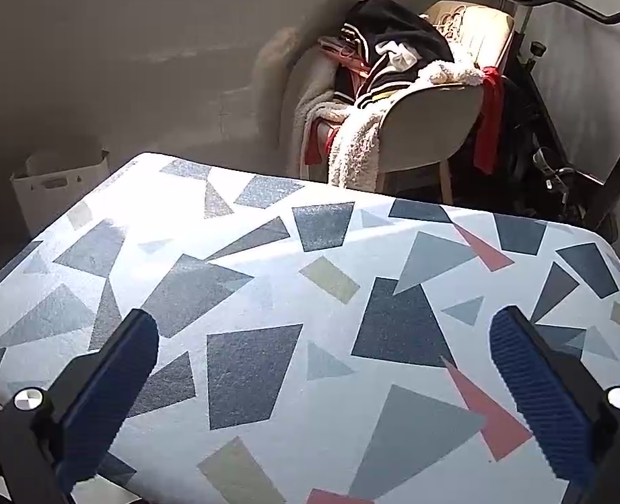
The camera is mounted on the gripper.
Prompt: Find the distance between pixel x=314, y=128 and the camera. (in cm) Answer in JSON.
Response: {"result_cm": 119.8}

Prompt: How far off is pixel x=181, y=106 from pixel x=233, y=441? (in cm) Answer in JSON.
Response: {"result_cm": 120.5}

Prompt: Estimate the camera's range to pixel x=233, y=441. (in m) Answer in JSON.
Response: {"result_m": 0.364}

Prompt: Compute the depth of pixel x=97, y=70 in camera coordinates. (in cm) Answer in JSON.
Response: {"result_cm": 112.2}

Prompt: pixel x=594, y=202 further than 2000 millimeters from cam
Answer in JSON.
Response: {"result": false}

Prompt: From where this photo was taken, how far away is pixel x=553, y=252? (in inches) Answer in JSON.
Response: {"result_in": 23.4}

